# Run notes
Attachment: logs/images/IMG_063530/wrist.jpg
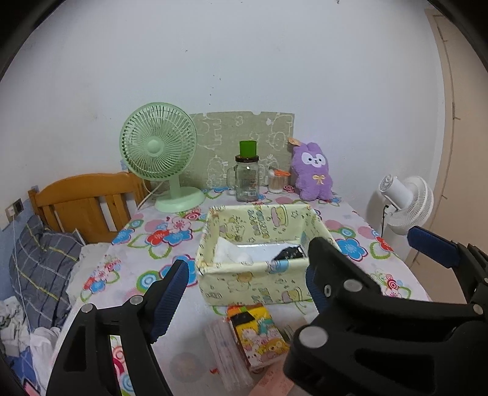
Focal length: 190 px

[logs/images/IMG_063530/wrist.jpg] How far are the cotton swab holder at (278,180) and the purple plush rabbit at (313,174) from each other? 4.8 inches.
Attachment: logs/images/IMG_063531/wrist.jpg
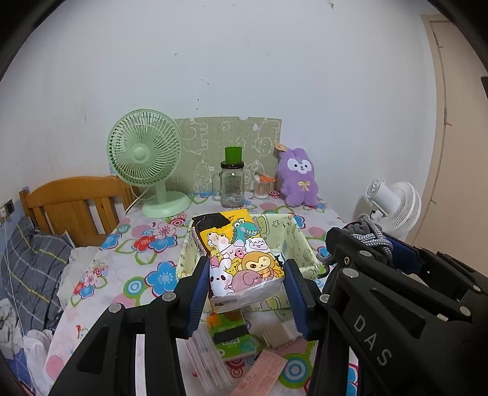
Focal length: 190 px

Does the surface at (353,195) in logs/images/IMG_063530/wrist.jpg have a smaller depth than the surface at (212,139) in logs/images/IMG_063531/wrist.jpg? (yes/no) No.
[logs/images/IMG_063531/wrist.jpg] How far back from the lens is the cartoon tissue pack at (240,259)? 4.6 inches.
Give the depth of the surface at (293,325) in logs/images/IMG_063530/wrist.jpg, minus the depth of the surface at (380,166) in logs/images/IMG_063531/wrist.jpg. -20.9 inches.
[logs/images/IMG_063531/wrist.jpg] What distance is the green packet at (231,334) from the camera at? 8.5 inches.
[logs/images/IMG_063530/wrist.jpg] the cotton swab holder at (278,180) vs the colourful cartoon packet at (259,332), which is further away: The cotton swab holder.
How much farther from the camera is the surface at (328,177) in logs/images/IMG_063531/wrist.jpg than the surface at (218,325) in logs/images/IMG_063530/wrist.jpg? 20.9 inches.
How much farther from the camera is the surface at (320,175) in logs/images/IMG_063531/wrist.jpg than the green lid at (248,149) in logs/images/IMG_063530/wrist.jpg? 8.4 inches.
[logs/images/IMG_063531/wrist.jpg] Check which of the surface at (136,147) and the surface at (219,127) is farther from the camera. The surface at (219,127).
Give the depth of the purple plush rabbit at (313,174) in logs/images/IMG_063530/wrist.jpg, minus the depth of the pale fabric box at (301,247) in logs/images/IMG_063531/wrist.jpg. 11.0 inches.
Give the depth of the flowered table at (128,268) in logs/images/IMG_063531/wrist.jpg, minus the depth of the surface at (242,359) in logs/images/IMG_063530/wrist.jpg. 6.9 inches.
